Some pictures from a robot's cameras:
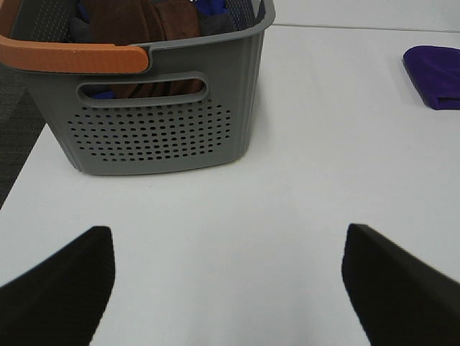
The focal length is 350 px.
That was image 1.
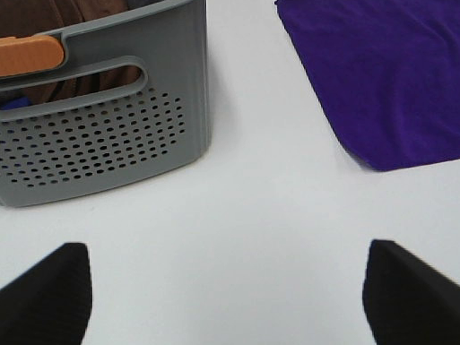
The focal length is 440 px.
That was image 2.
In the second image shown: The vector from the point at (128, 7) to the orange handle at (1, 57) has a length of 0.209 m.
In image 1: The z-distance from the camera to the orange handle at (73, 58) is 0.294 m.
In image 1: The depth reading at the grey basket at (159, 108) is 0.353 m.
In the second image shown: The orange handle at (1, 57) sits 0.281 m from the camera.
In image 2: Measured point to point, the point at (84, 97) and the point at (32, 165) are 0.090 m apart.
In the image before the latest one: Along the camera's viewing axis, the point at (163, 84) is 0.404 m out.
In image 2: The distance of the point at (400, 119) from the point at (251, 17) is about 0.265 m.
